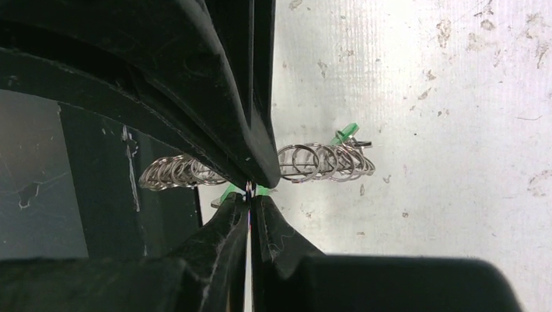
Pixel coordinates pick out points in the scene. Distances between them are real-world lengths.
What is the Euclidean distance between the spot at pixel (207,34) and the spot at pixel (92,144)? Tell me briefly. They're about 31.8 cm apart.
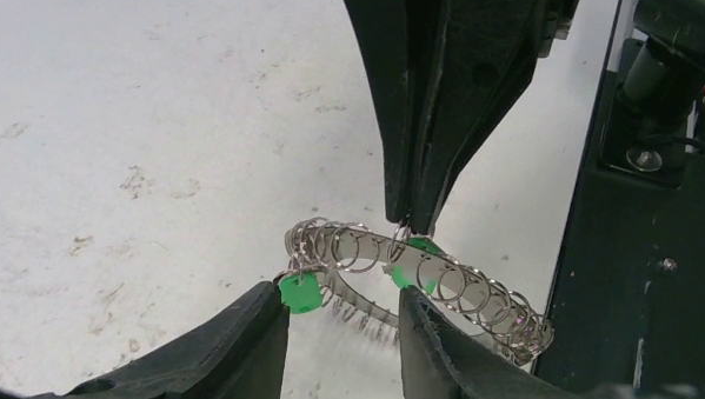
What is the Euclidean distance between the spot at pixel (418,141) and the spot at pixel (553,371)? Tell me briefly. They're about 23.9 cm apart.
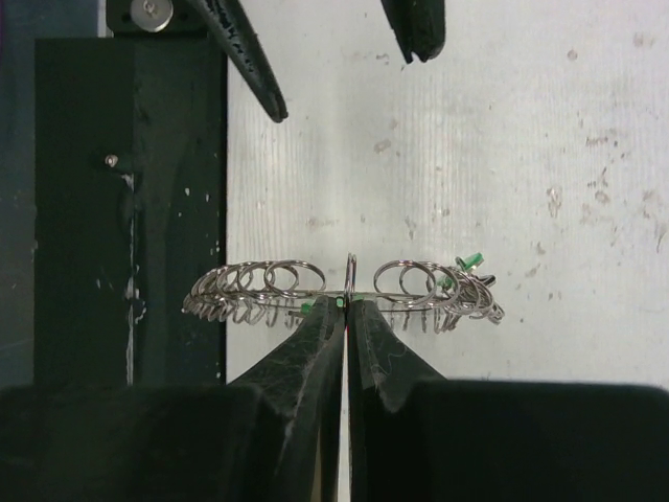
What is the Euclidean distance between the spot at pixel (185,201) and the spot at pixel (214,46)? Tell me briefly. They're about 11.0 cm apart.
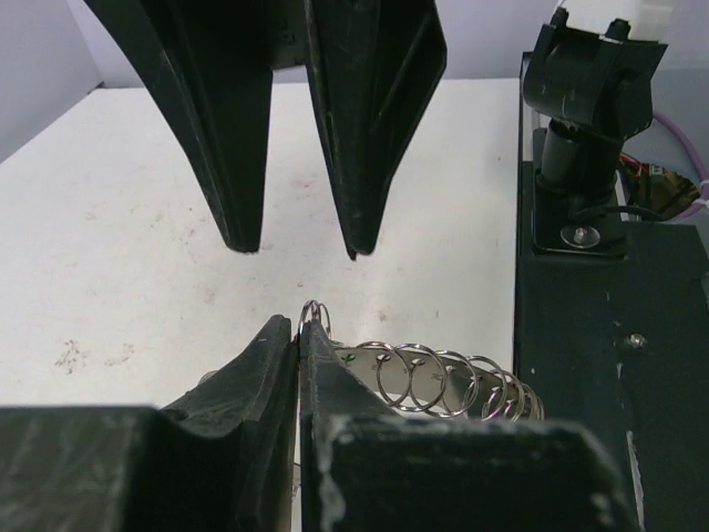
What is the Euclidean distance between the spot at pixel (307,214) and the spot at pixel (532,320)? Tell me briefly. They're about 23.9 cm apart.
